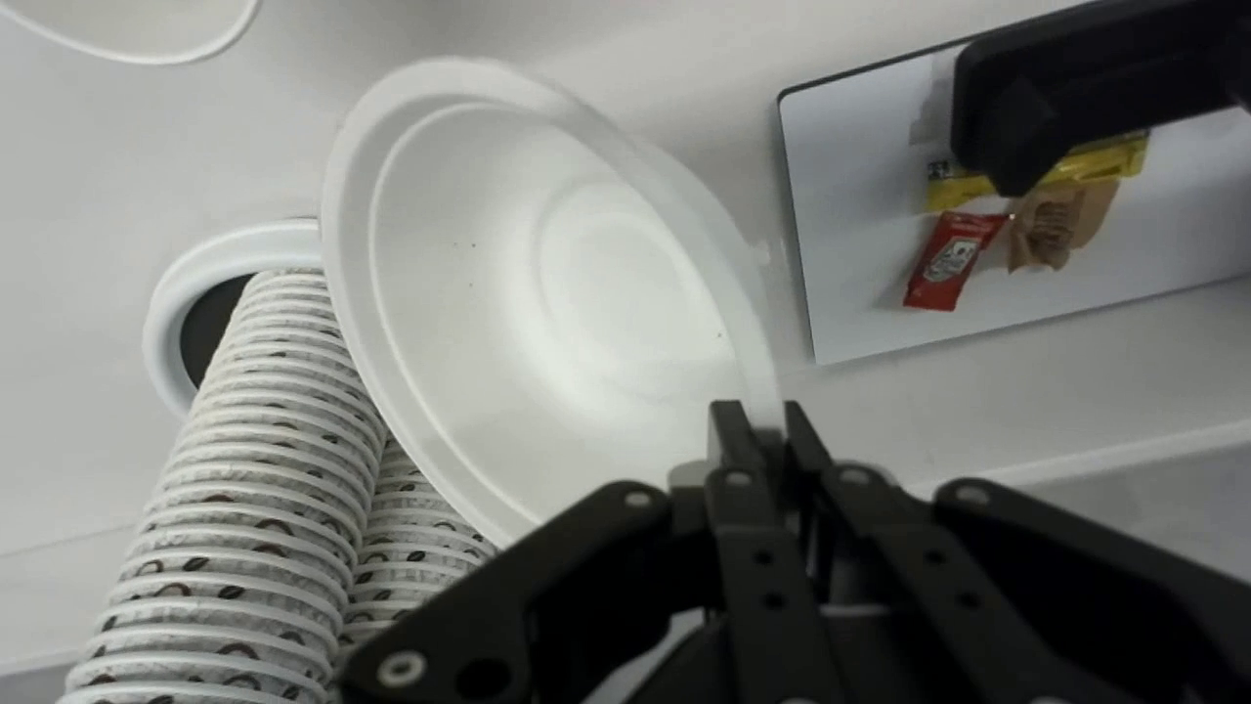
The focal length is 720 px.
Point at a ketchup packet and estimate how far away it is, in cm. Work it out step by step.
Position in the image: (966, 231)
Edges: (920, 307), (976, 215)
Size in pixels = √((976 − 920)² + (307 − 215)²) = 108 px
True size ≈ 6.4 cm
Depth = focal length × true size ÷ size in pixels = 720 × 6.4 ÷ 108 = 42.7 cm
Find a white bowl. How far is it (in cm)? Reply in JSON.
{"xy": [544, 277], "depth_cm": 22.5}
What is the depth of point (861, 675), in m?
0.084
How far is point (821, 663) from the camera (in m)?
0.076
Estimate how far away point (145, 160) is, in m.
0.347
